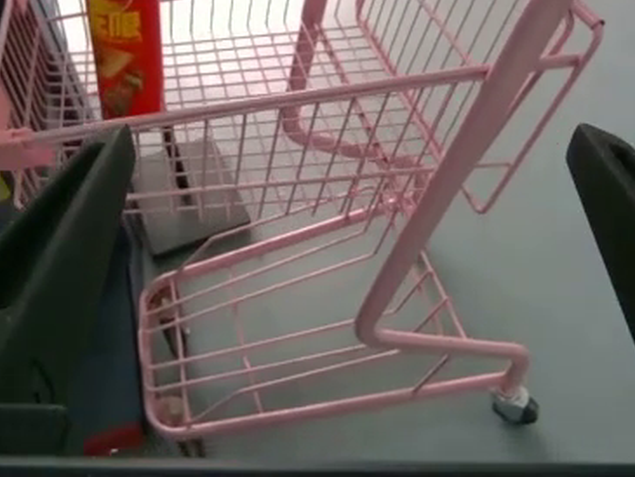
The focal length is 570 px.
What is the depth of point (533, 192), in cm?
130.5
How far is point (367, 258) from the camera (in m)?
1.152
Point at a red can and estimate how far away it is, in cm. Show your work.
Location: (119, 11)
Edges: (87, 12), (159, 1)
Size in the image = √((159 − 87)² + (12 − 1)²) = 73 px
Actual size ≈ 6.2 cm
Depth = focal length × actual size ÷ size in the image = 570 × 6.2 ÷ 73 = 48.4 cm
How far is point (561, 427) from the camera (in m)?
0.968
